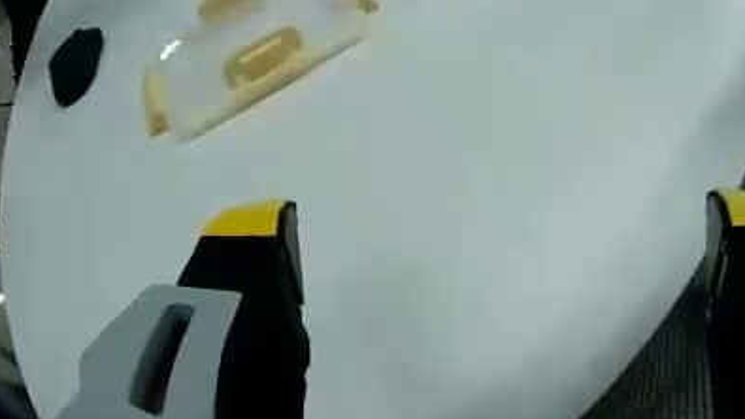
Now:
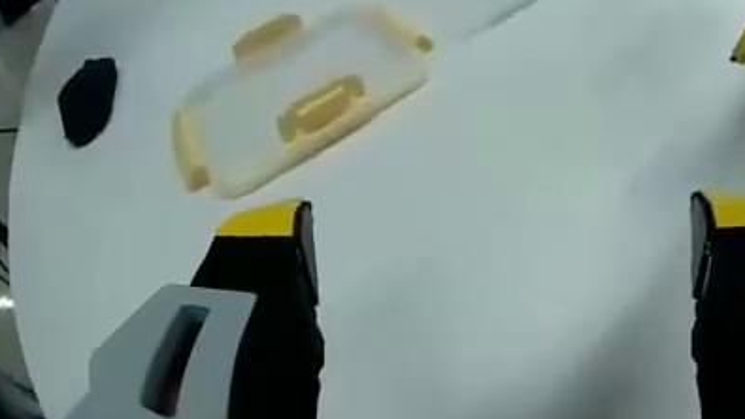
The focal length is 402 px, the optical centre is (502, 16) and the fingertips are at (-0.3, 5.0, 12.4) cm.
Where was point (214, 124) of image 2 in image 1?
[175, 77]
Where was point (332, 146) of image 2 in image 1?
[275, 93]
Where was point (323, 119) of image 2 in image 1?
[264, 68]
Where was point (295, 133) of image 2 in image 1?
[237, 80]
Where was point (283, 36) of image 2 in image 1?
[244, 0]
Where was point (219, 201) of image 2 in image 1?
[177, 144]
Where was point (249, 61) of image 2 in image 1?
[212, 22]
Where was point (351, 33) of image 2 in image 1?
out of view
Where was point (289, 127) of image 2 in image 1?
[232, 74]
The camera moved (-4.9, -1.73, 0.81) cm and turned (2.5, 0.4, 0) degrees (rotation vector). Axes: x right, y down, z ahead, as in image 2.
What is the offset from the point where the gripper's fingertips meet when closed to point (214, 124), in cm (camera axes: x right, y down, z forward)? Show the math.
Same point in image 1: (175, 77)
Lens distortion: too large to triangulate
Depth by eye ≈ 21.8 cm
Right of the camera ≈ -19.9 cm
Down from the camera ≈ 7.5 cm
From the fingertips = (right, down, depth) - fingertips = (-19.9, 7.5, 21.8) - (-0.3, 5.0, 12.4) = (-19.6, 2.5, 9.4) cm
Between the fingers? no
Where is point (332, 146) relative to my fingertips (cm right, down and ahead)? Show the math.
Same point in image 1: (275, 93)
Lens distortion: too large to triangulate
Depth by eye ≈ 21.8 cm
Right of the camera ≈ -10.2 cm
Down from the camera ≈ 7.8 cm
From the fingertips = (right, down, depth) - fingertips = (-10.2, 7.8, 21.8) - (-0.3, 5.0, 12.4) = (-9.9, 2.8, 9.4) cm
Between the fingers? no
